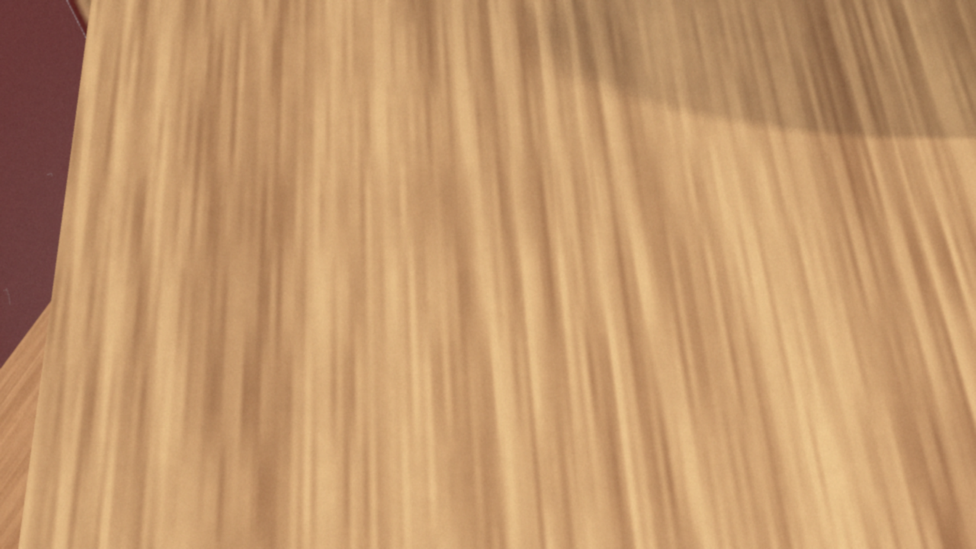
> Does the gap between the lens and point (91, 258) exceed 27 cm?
no
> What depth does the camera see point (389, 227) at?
18.6 cm
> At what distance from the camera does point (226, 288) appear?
18.1 cm
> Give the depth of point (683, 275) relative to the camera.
18.2 cm
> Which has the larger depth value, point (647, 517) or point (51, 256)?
point (51, 256)
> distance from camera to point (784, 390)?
17.2 cm
